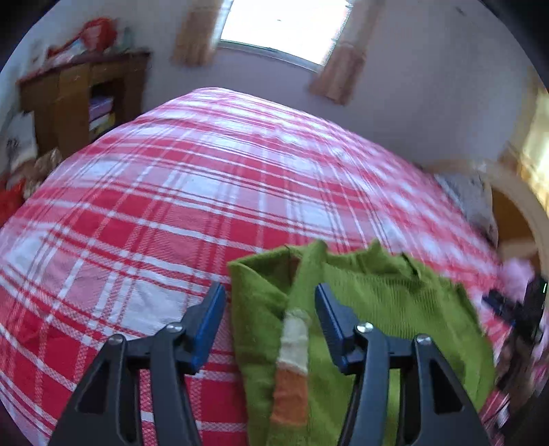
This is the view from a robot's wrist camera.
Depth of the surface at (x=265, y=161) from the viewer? Somewhere near 38 centimetres.
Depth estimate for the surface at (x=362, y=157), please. Approximately 69 centimetres.
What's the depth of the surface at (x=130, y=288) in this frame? I'd say 14 centimetres.
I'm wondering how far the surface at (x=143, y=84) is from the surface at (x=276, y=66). It's about 121 centimetres.
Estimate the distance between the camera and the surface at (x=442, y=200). It's 82 centimetres away.
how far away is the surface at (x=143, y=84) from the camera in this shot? Approximately 130 centimetres.
